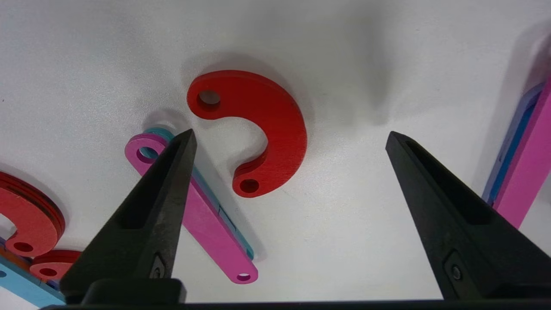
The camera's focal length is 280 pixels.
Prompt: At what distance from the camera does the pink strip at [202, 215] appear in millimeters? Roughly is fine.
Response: 149

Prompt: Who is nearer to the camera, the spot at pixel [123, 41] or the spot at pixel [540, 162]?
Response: spot at pixel [123, 41]

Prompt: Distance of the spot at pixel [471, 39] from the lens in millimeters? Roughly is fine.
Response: 113

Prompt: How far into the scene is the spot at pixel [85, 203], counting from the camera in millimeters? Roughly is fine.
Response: 156

